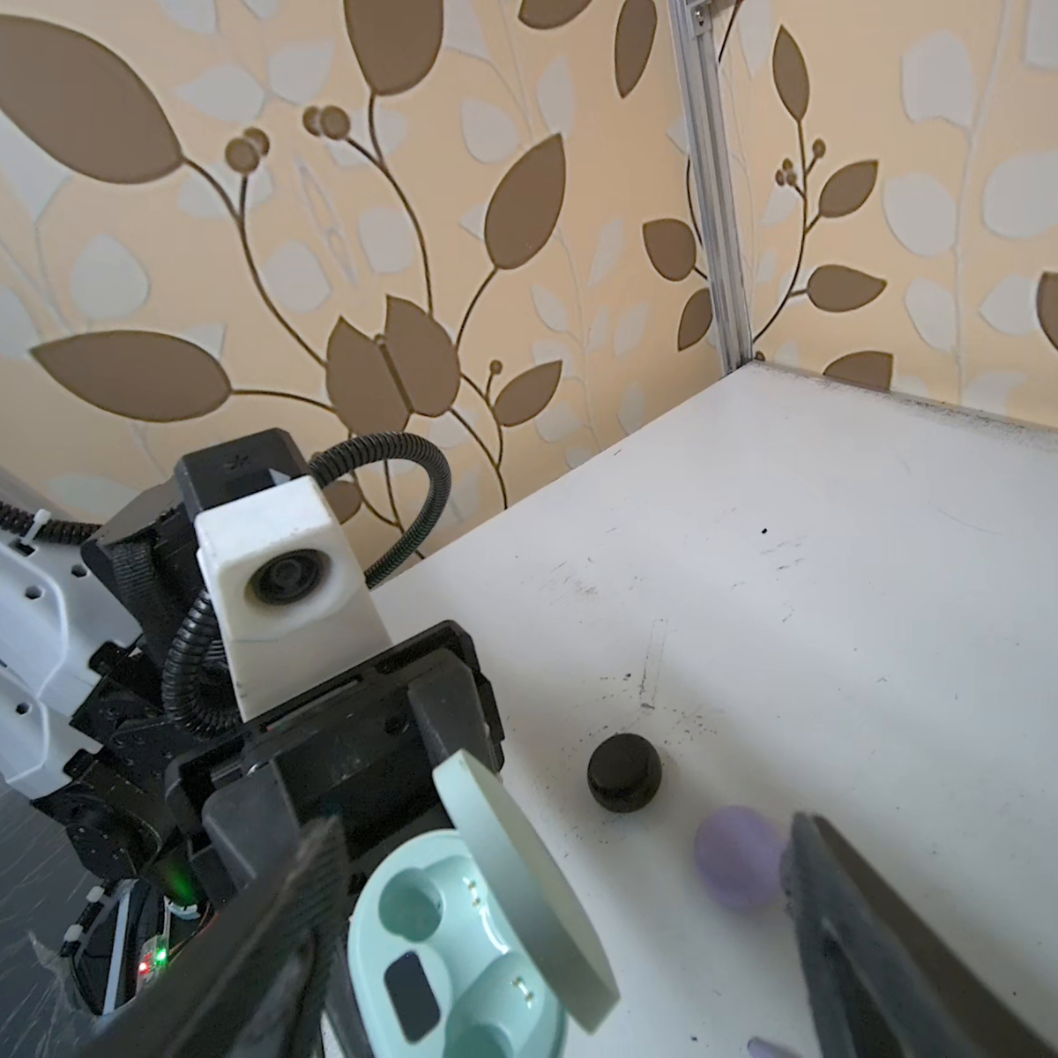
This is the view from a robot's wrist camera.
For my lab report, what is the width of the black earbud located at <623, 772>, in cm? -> About 4.8cm, judging by the image.
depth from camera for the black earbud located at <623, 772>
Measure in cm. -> Somewhere near 38.0cm.
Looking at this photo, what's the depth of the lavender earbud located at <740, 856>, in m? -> 0.321m from the camera.
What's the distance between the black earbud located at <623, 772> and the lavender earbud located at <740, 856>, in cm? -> Close to 8.4cm.
